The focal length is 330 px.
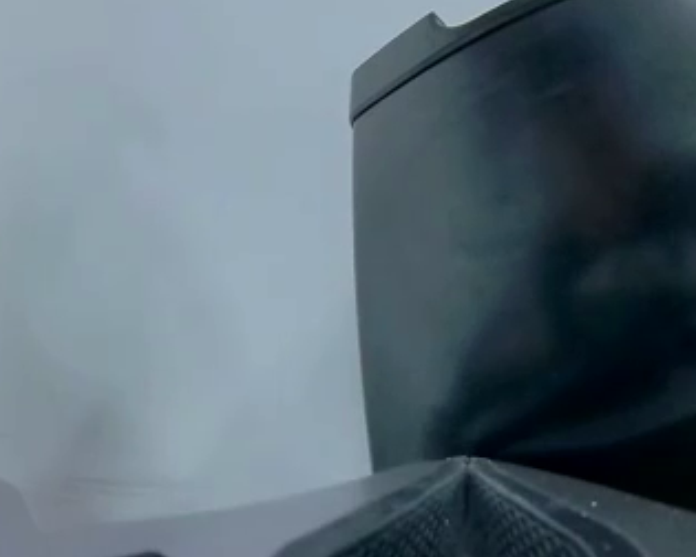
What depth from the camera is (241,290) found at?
1.178 ft

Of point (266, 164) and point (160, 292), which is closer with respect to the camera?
point (160, 292)

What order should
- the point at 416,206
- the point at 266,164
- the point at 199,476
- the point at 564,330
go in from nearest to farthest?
the point at 564,330 → the point at 416,206 → the point at 199,476 → the point at 266,164

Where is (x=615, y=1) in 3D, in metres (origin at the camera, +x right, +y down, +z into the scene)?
(0.087, -0.108, 0.076)

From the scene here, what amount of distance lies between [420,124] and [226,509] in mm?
386

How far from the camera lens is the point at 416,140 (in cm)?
13.2

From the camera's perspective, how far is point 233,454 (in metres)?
0.33

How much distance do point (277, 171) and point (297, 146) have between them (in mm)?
40

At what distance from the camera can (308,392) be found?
357 mm

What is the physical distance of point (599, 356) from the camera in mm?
77

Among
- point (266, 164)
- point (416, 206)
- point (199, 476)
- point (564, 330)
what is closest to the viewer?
point (564, 330)

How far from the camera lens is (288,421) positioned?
0.35 m

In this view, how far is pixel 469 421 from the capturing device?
0.346 ft

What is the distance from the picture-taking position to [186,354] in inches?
13.26

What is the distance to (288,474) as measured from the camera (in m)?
0.34

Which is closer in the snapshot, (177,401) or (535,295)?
(535,295)

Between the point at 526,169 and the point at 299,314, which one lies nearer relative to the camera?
the point at 526,169

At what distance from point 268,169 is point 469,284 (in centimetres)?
33.1

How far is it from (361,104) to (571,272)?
0.13 meters

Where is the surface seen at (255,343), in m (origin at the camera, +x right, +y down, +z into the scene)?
(-0.097, 0.065, 0.353)

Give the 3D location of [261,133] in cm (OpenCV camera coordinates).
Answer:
(-10.5, -16.5, 39.0)

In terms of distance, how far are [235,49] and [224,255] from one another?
26.2 centimetres

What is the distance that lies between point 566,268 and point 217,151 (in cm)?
38.4
